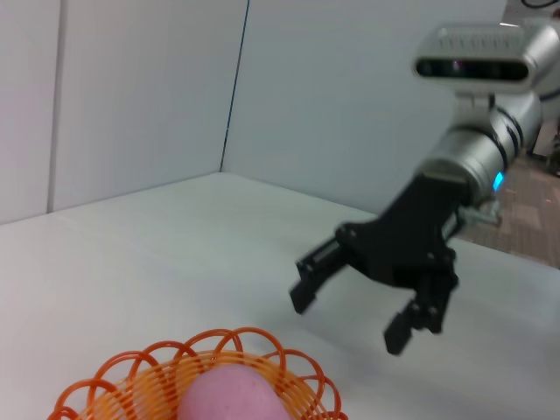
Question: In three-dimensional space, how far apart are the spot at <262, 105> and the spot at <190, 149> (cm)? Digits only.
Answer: 15.0

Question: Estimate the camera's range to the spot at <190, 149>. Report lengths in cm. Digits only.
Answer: 80.3

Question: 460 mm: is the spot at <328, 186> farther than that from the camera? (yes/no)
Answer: yes

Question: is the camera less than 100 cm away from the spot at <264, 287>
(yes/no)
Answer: yes

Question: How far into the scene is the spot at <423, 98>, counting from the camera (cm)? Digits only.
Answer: 78.6

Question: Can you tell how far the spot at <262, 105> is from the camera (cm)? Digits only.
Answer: 86.9

